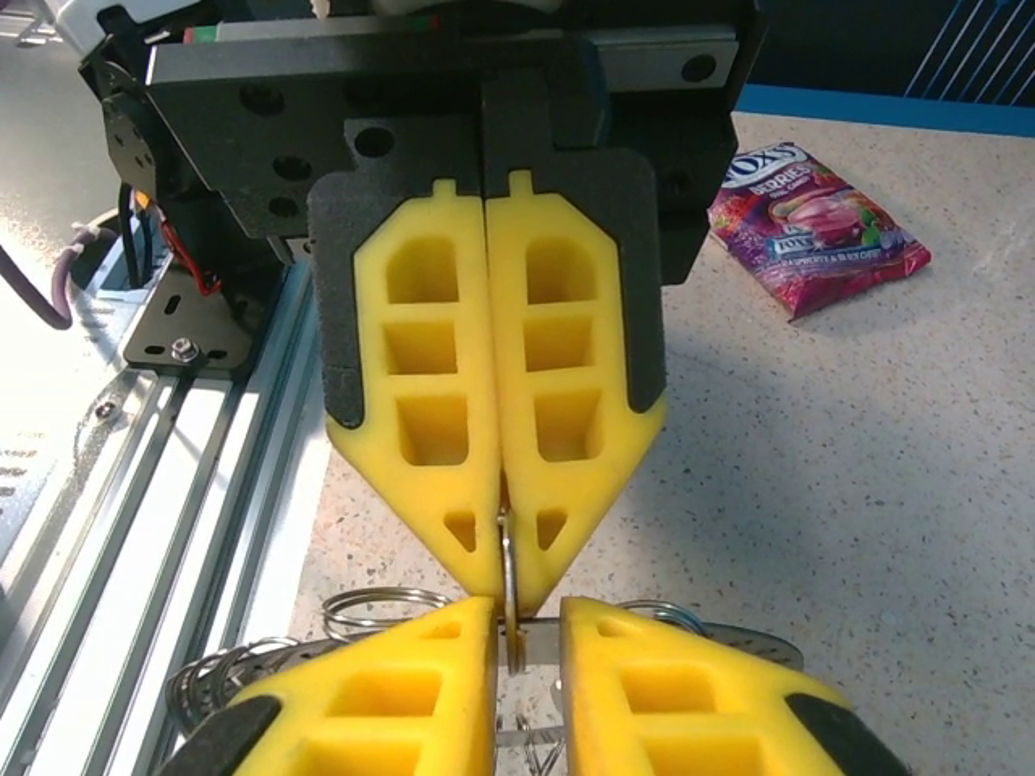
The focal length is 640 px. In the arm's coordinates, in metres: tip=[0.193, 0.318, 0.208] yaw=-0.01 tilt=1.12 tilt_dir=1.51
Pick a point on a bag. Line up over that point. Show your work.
Bag: at (817, 219)
Going straight down, the gripper lands at: (528, 632)
Offset right in the image ≈ 0.218 m
Offset up in the image ≈ 0.330 m
Image right, in the arm's axes = (cos(yaw), sin(yaw)) = (cos(-0.01), sin(-0.01)) = (1.000, -0.010)
Image up, in the arm's axes = (-sin(yaw), cos(yaw)) = (0.010, 1.000)
Move = offset right × image right + offset up × image up = 0.218 × (1.000, -0.010) + 0.330 × (0.010, 1.000) = (0.221, 0.328) m
New position = tip + move = (0.193, 0.318) + (0.221, 0.328) = (0.414, 0.646) m
Length of the move = √(0.221² + 0.328²) = 0.396 m
Lined up already (within 0.02 m)? 0.396 ≥ 0.02, so no
